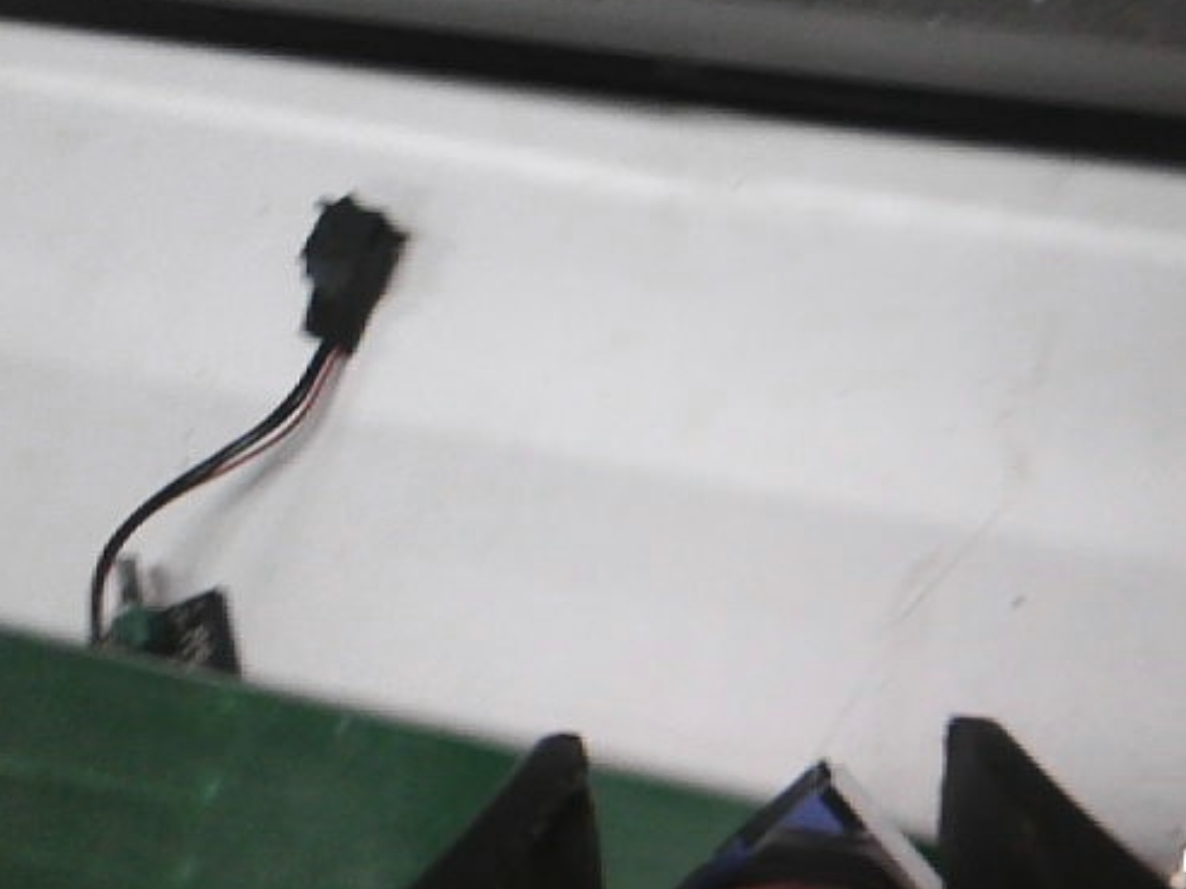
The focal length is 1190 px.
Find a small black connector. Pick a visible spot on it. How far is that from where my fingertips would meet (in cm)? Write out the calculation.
Where the fingertips would meet: pixel (788, 823), depth: about 11.7 cm
Small black connector: pixel (356, 245), depth: about 32.4 cm
Forward = object depth - fingertip depth = 32.4 - 11.7 = 20.7 cm
Right of the fingertips: about -11.2 cm
Down from the fingertips: about -10.0 cm
Total distance = sqrt(forward^2 + right^2 + down^2) = sqrt(20.7^2 + (-11.2)^2 + (-10.0)^2) = 25.6 cm
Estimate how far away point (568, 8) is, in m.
0.32
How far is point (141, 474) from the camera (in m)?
0.33
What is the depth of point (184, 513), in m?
0.32
